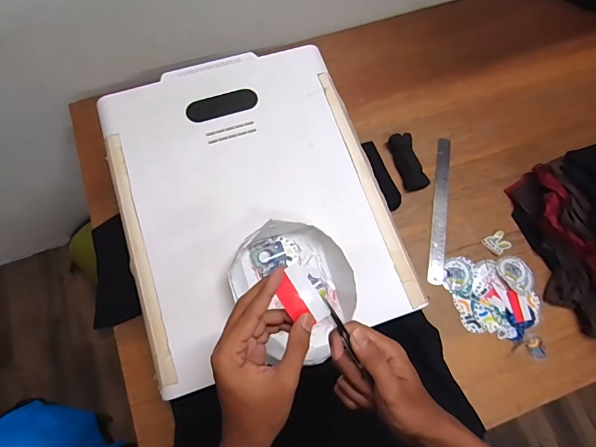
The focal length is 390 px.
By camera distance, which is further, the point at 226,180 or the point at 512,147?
the point at 512,147

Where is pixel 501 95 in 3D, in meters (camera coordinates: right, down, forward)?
(0.460, -0.290, 0.883)

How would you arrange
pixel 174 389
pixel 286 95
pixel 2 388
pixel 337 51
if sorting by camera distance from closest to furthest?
pixel 174 389 < pixel 286 95 < pixel 337 51 < pixel 2 388

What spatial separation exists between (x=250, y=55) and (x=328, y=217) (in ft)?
1.11

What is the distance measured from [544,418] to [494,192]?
1.06 meters

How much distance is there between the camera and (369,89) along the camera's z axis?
2.966 feet

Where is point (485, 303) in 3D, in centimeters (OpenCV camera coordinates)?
(35.4, 15.0, 73.8)

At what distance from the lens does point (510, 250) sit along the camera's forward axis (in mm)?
791

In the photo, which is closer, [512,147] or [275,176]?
[275,176]

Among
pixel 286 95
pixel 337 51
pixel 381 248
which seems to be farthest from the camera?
pixel 337 51

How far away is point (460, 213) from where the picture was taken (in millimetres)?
803

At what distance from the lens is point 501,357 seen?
71.9cm

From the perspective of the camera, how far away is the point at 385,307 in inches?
22.85

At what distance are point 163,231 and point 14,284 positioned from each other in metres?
1.30

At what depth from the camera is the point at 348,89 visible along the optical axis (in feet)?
3.00

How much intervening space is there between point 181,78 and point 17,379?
1370 mm

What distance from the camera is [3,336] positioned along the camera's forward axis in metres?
1.46

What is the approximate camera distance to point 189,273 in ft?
1.89

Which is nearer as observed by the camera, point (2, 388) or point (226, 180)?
point (226, 180)

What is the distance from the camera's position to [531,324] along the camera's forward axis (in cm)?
73.3

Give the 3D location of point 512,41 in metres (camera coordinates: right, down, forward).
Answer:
(0.521, -0.442, 0.950)

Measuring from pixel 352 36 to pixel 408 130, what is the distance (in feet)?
1.09

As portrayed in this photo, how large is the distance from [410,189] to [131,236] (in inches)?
21.03
